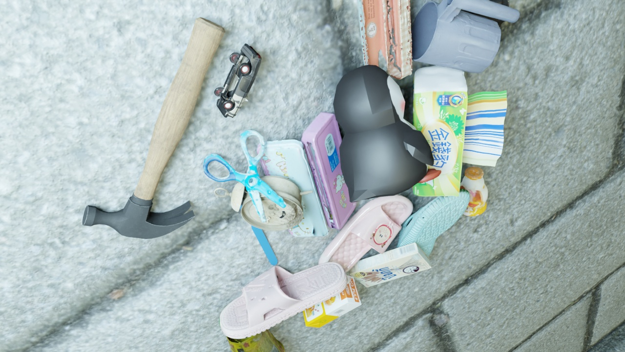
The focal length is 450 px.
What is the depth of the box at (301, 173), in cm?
72.2
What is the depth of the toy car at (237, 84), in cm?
57.5
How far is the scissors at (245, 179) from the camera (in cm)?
62.9
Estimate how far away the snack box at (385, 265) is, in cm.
91.7
